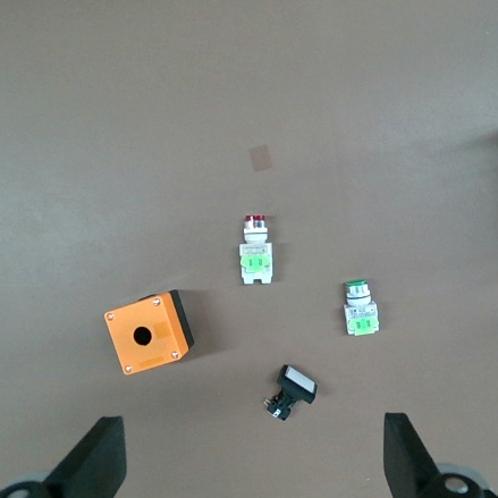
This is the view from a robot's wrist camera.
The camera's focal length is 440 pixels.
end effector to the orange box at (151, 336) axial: 343 millimeters.
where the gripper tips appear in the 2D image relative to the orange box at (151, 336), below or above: Below.
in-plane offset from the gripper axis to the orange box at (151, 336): Left: 146 millimeters, then down: 58 millimeters.
